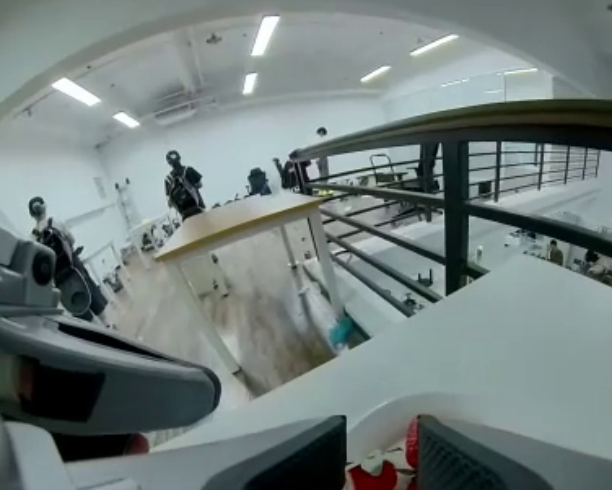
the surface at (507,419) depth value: 0.3 feet
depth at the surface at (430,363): 0.6 feet
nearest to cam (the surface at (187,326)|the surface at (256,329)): The surface at (256,329)
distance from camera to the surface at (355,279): 5.7 feet
